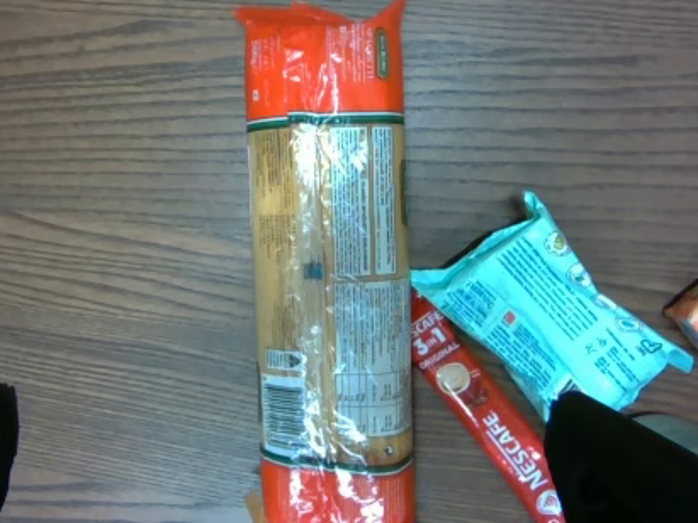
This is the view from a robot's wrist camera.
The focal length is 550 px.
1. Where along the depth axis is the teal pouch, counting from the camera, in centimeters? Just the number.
27.7
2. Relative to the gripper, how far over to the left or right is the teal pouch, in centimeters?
right: 11.5
